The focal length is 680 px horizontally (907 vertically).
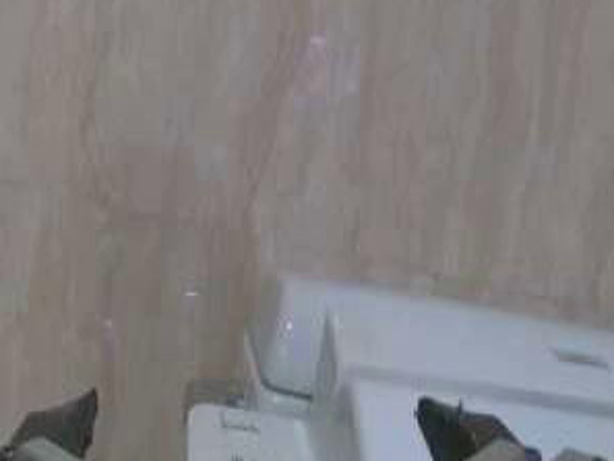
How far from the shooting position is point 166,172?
648mm

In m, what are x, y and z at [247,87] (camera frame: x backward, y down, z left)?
(-0.667, -0.107, 0.063)

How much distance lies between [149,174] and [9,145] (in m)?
0.135

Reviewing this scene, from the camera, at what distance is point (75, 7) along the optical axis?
0.622 meters

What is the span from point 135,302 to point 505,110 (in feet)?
1.376

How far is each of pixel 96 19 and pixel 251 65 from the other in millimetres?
156

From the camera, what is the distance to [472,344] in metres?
0.495

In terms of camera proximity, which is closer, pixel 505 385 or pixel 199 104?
pixel 505 385

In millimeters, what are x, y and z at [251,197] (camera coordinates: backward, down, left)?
(-679, -25, 60)

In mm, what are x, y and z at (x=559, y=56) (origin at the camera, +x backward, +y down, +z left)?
(-751, -141, -268)

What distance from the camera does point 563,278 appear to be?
771mm

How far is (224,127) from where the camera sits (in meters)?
0.662

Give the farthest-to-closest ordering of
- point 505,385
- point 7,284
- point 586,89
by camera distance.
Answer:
1. point 586,89
2. point 7,284
3. point 505,385

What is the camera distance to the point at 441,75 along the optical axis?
2.369 feet

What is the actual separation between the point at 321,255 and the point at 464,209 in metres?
0.161

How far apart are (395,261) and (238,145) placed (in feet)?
0.628

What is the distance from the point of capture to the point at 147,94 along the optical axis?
2.104 ft

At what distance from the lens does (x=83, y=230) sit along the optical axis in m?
0.628

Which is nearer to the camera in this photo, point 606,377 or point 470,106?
point 606,377

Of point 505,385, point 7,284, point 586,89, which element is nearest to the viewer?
point 505,385

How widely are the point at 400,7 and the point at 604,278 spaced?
1.065ft

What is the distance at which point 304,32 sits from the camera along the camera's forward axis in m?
0.682

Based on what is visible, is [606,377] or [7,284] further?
[7,284]
